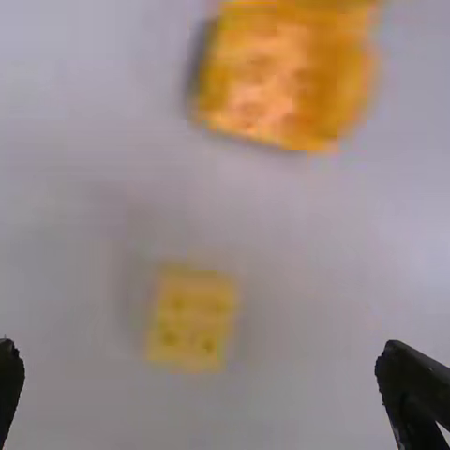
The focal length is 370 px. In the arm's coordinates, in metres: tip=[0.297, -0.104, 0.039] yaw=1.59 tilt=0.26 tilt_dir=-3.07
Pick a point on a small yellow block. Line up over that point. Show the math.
Small yellow block: at (193, 320)
Spot straight below the gripper: (197, 285)
Error right in the image ≈ -0.001 m
Error up in the image ≈ -0.016 m
Image right, in the arm's axes = (cos(yaw), sin(yaw)) = (cos(1.59), sin(1.59)) = (-0.019, 1.000)
Image up, in the arm's axes = (-sin(yaw), cos(yaw)) = (-1.000, -0.019)
Move = error right × image right + error up × image up = -0.001 × (-0.019, 1.000) + (-0.016) × (-1.000, -0.019) = (0.016, -0.001) m
Target = tip + move = (0.297, -0.104) + (0.016, -0.001) = (0.313, -0.105) m
Distance to move = √(0.016² + (-0.001)²) = 0.016 m
Lined up already (within 0.02 m)? 0.016 < 0.02, so yes
